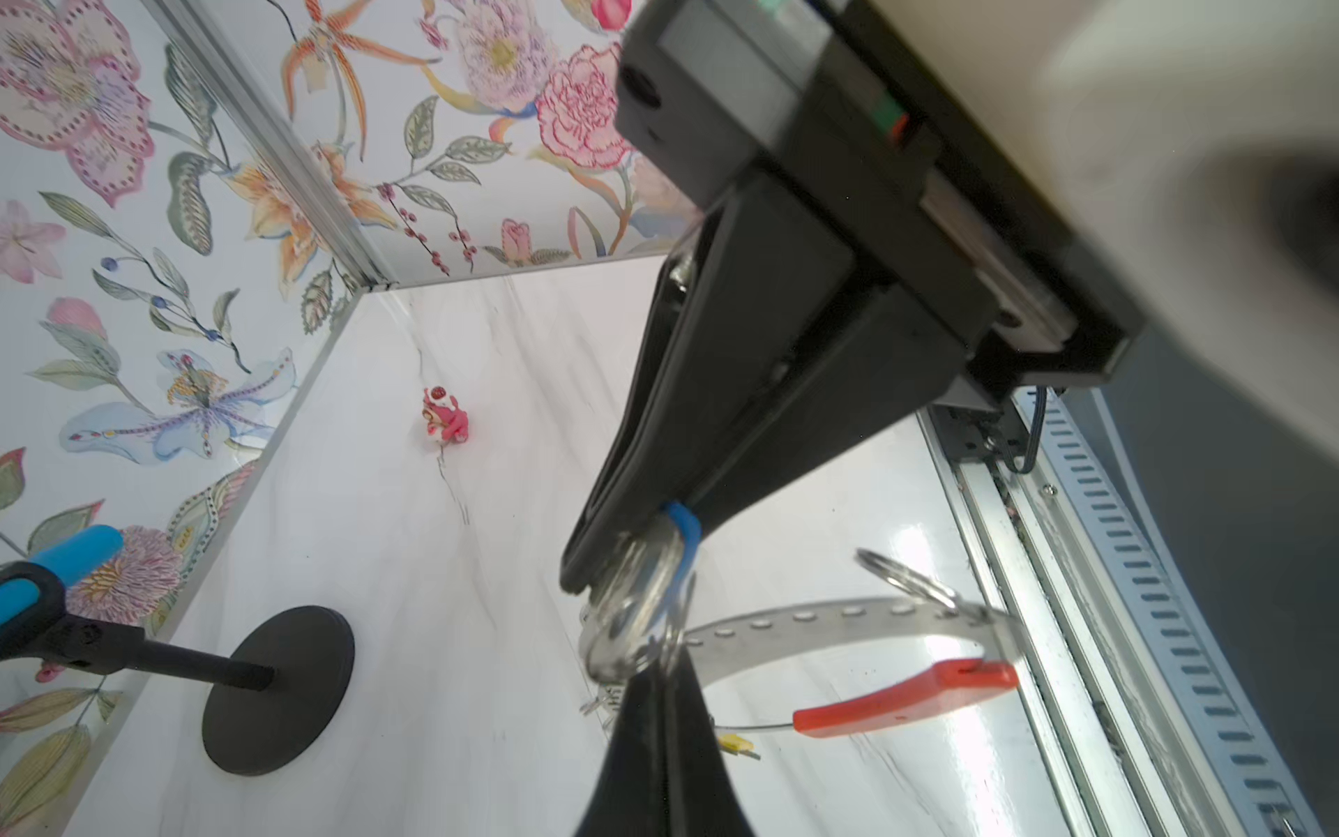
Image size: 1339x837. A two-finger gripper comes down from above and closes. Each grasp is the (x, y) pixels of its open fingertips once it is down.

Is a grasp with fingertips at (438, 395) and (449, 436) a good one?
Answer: Yes

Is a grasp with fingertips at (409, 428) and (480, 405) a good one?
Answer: Yes

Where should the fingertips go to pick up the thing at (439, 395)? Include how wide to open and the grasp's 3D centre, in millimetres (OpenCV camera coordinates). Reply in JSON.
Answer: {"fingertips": [[424, 430], [465, 400]], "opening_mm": 50, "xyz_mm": [-229, 8, 497]}

